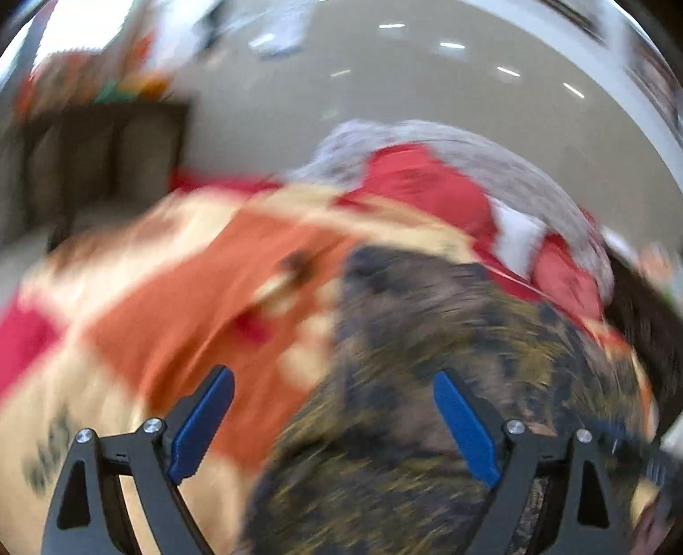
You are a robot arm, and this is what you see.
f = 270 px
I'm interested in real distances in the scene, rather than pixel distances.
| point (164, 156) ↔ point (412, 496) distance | 181.6 centimetres |
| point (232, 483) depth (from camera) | 9.7 centimetres |
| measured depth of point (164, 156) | 126.5 centimetres |
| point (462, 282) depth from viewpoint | 27.1 centimetres |
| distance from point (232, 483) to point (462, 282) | 27.0 centimetres |
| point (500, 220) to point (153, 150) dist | 181.2 centimetres |
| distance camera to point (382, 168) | 76.0 centimetres |
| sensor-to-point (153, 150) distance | 123.9 centimetres |
